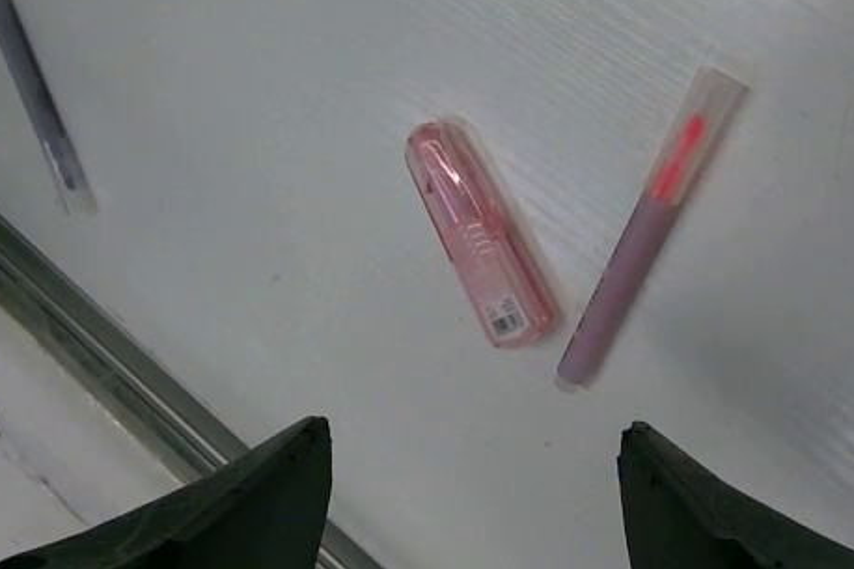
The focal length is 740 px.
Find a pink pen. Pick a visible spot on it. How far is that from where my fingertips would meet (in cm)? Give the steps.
Where the fingertips would meet: at (472, 435), depth ≈ 14.9 cm
Pink pen: at (647, 226), depth ≈ 22.8 cm
Ahead = object depth - fingertip depth = 22.8 - 14.9 = 7.9 cm
Right of the fingertips ≈ 5.2 cm
Down from the fingertips ≈ -5.5 cm
Distance = sqrt(ahead^2 + right^2 + down^2) = sqrt(7.9^2 + 5.2^2 + (-5.5)^2) = 10.9 cm
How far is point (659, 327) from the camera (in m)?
0.25
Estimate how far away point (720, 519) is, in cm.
9.2
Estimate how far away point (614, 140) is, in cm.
23.1
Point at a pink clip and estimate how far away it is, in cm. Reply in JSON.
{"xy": [480, 258], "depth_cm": 25.9}
